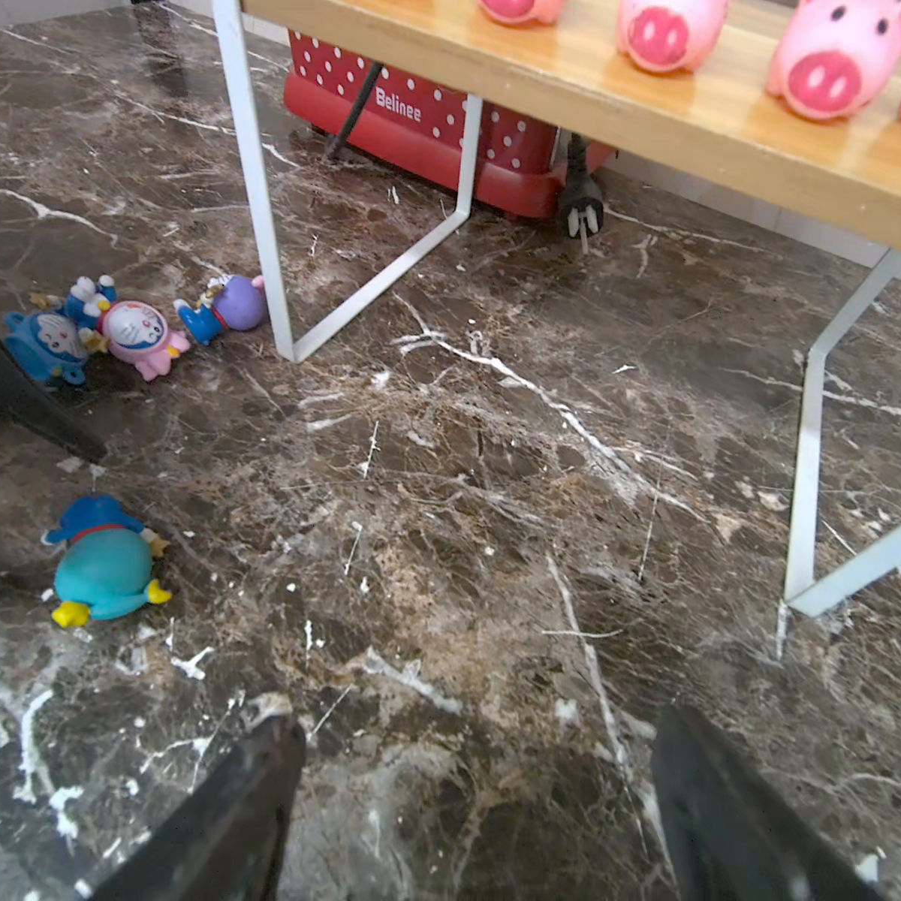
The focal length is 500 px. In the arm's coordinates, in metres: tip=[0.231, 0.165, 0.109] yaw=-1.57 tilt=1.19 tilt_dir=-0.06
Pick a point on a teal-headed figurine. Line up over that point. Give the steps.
Teal-headed figurine: at (105, 561)
Going straight down, the gripper lands at: (442, 816)
Gap right in the picture ≈ -0.128 m
Gap up in the picture ≈ 0.065 m
Picture right, in the arm's axes = (cos(yaw), sin(yaw)) = (cos(-1.57), sin(-1.57)) = (0.001, -1.000)
Picture up, in the arm's axes = (-sin(yaw), cos(yaw)) = (1.000, 0.001)
Move = gap right · picture right + gap up · picture up = -0.128 · (0.001, -1.000) + 0.065 · (1.000, 0.001) = (0.065, 0.128) m
New position = tip + move = (0.231, 0.165) + (0.065, 0.128) = (0.296, 0.293) m
Length of the move = √(0.065² + 0.128²) = 0.144 m
Lined up before the move (within 0.02 m)? 0.144 ≥ 0.02, so no
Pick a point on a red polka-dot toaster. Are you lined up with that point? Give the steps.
Red polka-dot toaster: at (425, 132)
Going straight down, the gripper lands at: (442, 816)
Gap right in the picture ≈ -0.041 m
Gap up in the picture ≈ 0.407 m
Picture right, in the arm's axes = (cos(yaw), sin(yaw)) = (cos(-1.57), sin(-1.57)) = (0.001, -1.000)
Picture up, in the arm's axes = (-sin(yaw), cos(yaw)) = (1.000, 0.001)
Move = gap right · picture right + gap up · picture up = -0.041 · (0.001, -1.000) + 0.407 · (1.000, 0.001) = (0.407, 0.041) m
New position = tip + move = (0.231, 0.165) + (0.407, 0.041) = (0.638, 0.206) m
Length of the move = √(0.407² + 0.041²) = 0.409 m
Lined up (within 0.02 m)? 0.409 ≥ 0.02, so no
